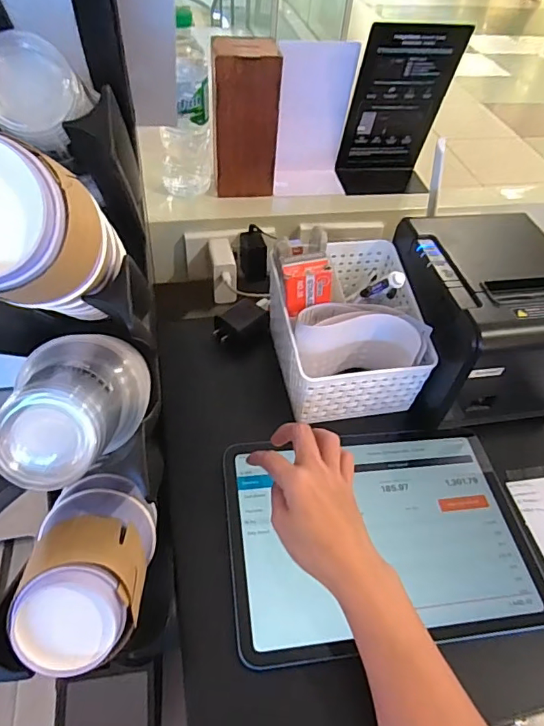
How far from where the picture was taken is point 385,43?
1.823 feet

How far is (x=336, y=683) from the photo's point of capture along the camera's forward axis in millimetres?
338

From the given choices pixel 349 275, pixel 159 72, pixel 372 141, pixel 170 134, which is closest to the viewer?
pixel 159 72

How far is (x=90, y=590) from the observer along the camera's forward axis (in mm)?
292

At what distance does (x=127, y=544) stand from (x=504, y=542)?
0.305 metres

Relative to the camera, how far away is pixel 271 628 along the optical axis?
0.355 metres

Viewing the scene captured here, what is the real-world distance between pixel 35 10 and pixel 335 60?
0.359 m

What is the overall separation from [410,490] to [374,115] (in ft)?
1.590

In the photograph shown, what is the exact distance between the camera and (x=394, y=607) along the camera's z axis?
1.044ft

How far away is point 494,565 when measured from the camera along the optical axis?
397mm

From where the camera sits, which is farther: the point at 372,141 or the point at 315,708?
the point at 372,141

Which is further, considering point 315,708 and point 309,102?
point 309,102

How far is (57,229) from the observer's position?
20.5cm

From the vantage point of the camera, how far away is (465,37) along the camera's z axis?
56.4 centimetres

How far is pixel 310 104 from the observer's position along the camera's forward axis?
0.631 m

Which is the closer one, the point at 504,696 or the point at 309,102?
the point at 504,696

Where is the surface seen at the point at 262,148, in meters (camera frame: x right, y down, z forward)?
(-0.012, -0.270, 0.612)

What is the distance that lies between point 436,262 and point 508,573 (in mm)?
269

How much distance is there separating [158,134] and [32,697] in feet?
1.999

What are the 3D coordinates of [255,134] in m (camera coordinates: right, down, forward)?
(-0.020, -0.280, 0.597)

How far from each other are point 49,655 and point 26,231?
0.247 meters

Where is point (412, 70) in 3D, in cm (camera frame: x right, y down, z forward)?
(17.0, -35.4, 59.2)

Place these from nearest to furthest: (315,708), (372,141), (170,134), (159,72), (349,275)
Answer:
(315,708) < (159,72) < (349,275) < (170,134) < (372,141)
